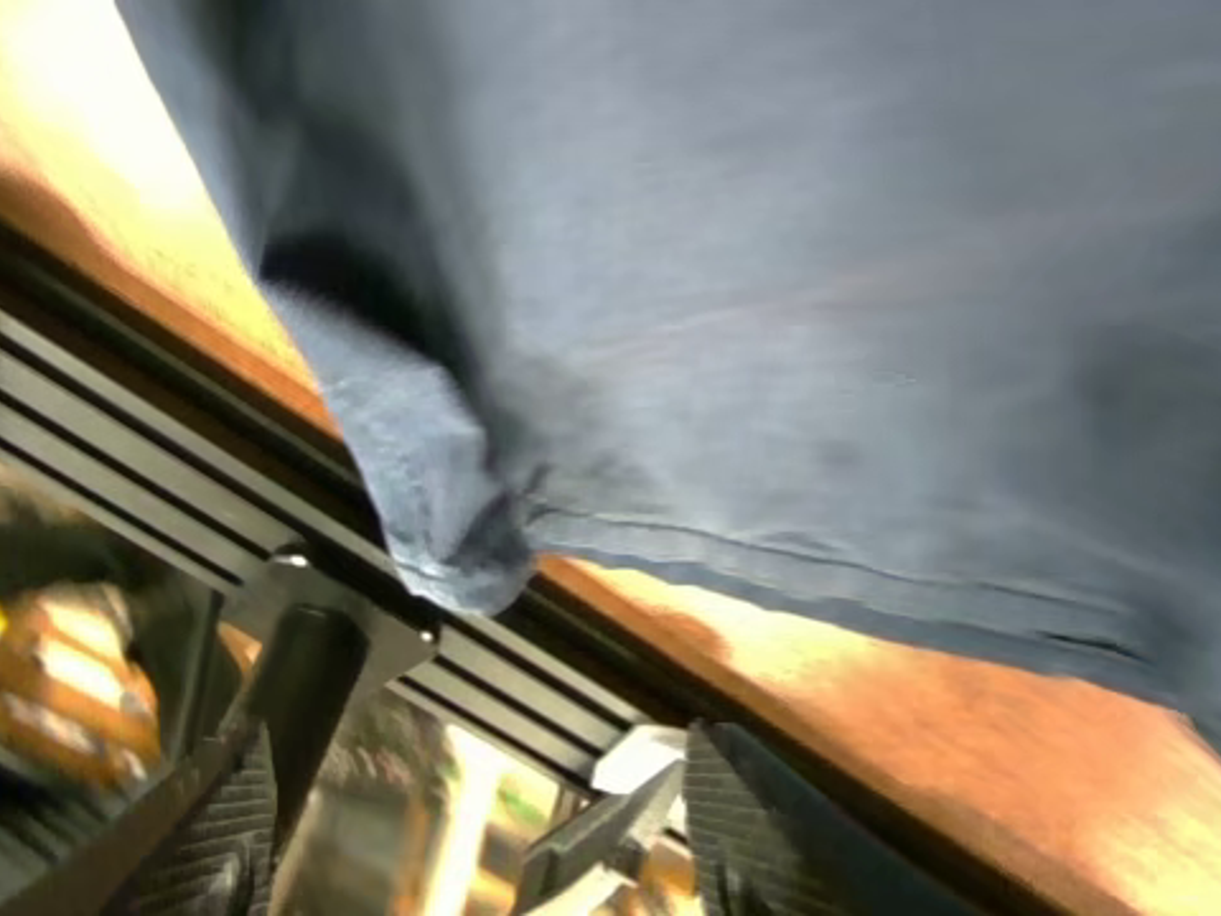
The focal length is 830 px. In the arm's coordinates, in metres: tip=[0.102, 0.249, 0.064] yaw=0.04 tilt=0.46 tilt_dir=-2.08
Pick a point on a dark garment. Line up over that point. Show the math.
Dark garment: at (792, 296)
Where the gripper would land: (613, 334)
Error right in the picture ≈ 0.028 m
Error up in the picture ≈ 0.013 m
Picture right, in the arm's axes = (cos(yaw), sin(yaw)) = (cos(0.04), sin(0.04)) = (0.999, 0.040)
Picture up, in the arm's axes = (-sin(yaw), cos(yaw)) = (-0.040, 0.999)
Move = error right × picture right + error up × picture up = 0.028 × (0.999, 0.040) + 0.013 × (-0.040, 0.999) = (0.027, 0.014) m
New position = tip + move = (0.102, 0.249) + (0.027, 0.014) = (0.129, 0.263) m
Length of the move = √(0.027² + 0.014²) = 0.030 m
Lined up already (within 0.02 m)? 0.030 ≥ 0.02, so no
